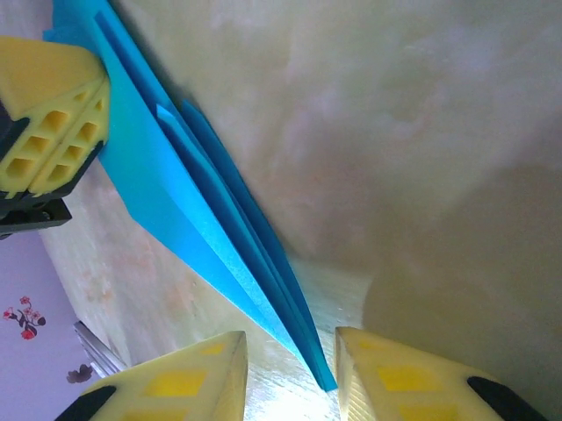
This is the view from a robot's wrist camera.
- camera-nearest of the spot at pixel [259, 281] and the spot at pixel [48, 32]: The spot at pixel [259, 281].
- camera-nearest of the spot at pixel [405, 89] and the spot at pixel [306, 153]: The spot at pixel [405, 89].
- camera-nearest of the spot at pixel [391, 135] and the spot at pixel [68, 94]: The spot at pixel [391, 135].
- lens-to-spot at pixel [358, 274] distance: 8.4 centimeters.
